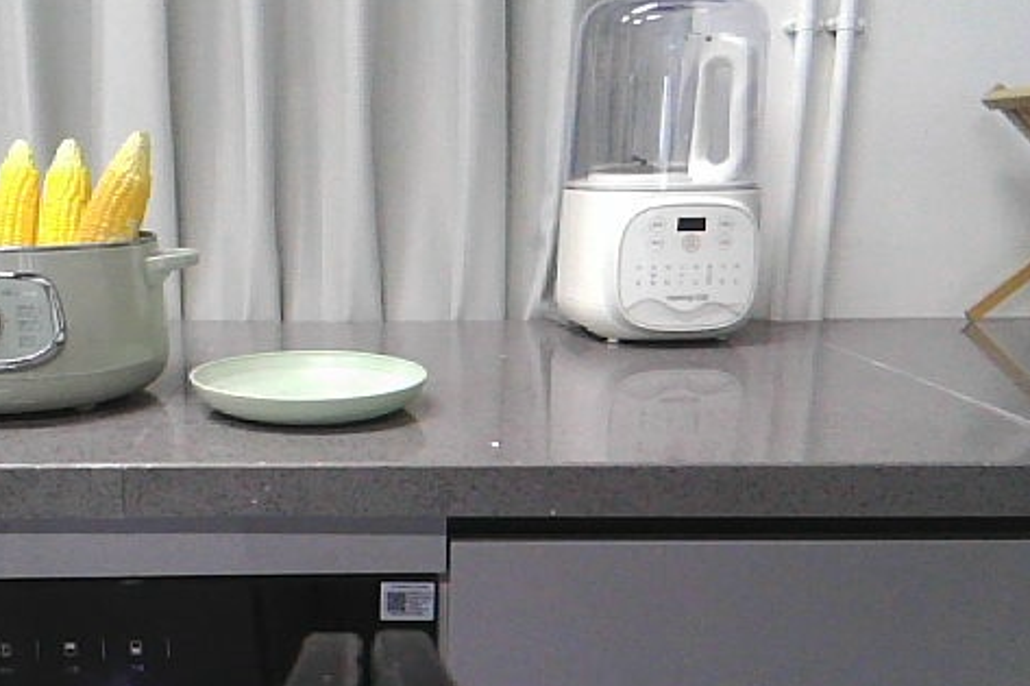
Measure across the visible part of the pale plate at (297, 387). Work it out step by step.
True span ≈ 17.8 cm
Opposite edges: (194, 387), (421, 387)
Span in pixels = 421 - 194 = 227 px
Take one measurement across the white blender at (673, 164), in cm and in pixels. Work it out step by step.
True span ≈ 21.1 cm
Opposite edges: (572, 160), (754, 168)
Span in pixels = sqrt((754 - 572)^2 + (168 - 160)^2) = 182 px
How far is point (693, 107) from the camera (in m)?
1.16
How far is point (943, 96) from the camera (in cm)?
129.9
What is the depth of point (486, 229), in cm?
132.8
